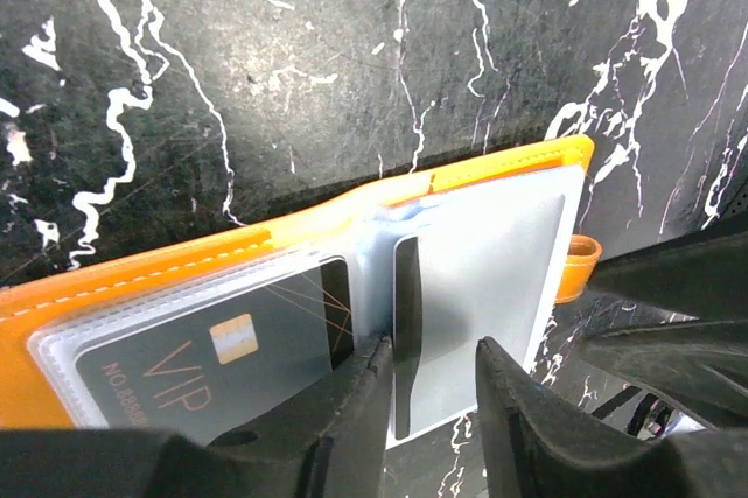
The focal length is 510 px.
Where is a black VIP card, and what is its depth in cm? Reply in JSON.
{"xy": [195, 373], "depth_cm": 10.3}
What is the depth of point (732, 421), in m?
0.167
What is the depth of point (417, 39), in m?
0.107
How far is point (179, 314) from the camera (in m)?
0.095
